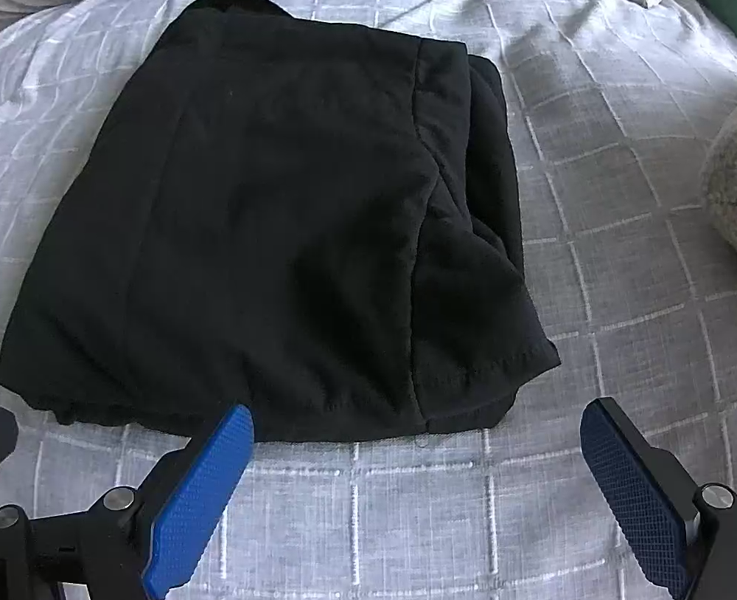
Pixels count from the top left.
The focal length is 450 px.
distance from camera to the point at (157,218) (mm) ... 220
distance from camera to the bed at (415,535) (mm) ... 214
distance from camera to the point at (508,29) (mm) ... 418
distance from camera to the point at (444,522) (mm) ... 216
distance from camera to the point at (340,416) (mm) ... 191
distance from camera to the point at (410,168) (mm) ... 213
